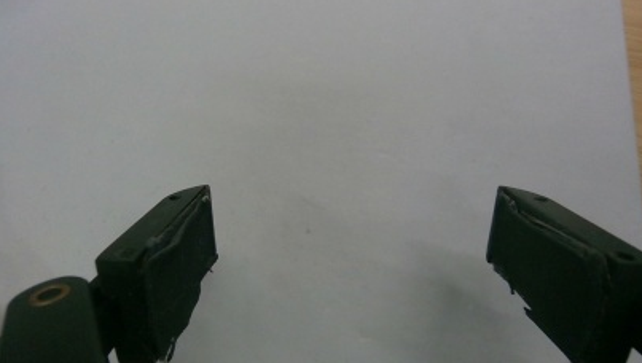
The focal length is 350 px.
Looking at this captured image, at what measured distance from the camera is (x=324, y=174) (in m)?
0.141

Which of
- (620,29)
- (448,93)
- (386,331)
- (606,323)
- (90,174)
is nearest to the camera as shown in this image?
(606,323)

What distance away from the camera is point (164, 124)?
0.497 ft

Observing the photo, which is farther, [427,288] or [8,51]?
[8,51]

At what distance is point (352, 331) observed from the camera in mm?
114

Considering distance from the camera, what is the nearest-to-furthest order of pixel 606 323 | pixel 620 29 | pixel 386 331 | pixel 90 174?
pixel 606 323
pixel 386 331
pixel 90 174
pixel 620 29

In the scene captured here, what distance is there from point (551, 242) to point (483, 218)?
65 mm

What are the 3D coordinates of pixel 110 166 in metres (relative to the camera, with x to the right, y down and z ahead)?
(-0.086, -0.006, 0.141)

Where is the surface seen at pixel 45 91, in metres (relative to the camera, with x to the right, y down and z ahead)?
(-0.127, -0.041, 0.158)

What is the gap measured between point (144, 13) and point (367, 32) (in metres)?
0.120

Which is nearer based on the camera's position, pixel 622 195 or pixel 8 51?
pixel 622 195

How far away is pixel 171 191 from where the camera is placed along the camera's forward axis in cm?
13.6

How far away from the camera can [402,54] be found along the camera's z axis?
0.174 meters

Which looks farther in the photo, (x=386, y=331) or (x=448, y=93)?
(x=448, y=93)

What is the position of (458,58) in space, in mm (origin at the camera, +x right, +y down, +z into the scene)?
(69, -62, 173)

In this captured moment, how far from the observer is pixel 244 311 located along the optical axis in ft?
0.381

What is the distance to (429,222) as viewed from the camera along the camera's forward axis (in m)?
0.133

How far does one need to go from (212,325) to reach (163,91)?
0.352 feet

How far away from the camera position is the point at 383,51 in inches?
6.88

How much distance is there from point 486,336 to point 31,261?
0.525 ft

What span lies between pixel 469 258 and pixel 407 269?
0.94 inches

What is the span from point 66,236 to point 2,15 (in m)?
0.142

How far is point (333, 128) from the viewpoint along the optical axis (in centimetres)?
15.2
